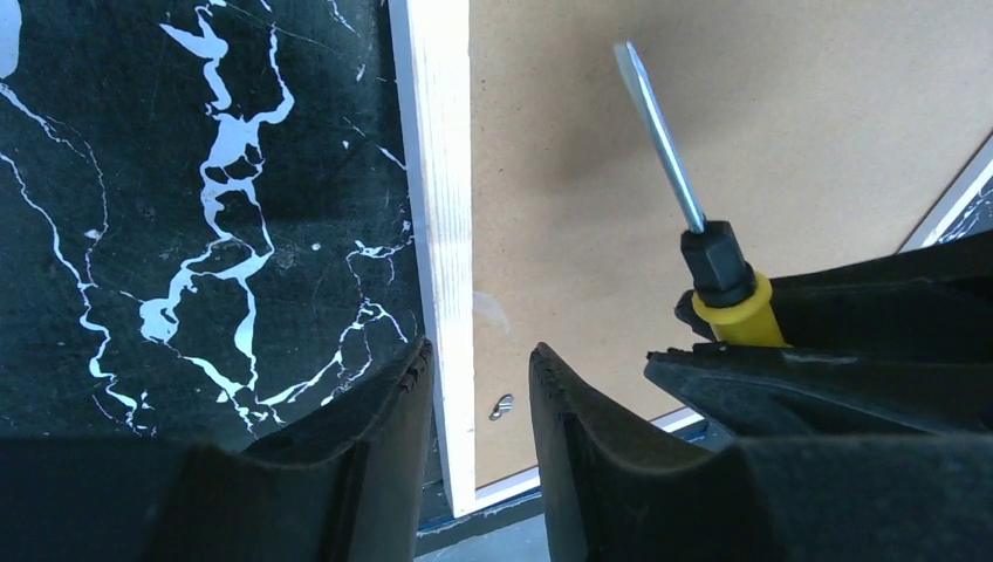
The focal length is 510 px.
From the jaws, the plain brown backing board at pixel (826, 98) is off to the right as seen in the photo.
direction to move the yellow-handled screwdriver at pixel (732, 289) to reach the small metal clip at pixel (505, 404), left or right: left
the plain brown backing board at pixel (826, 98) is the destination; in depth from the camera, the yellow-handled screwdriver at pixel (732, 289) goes farther
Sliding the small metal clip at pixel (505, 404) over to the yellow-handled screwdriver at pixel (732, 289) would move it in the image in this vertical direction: up.
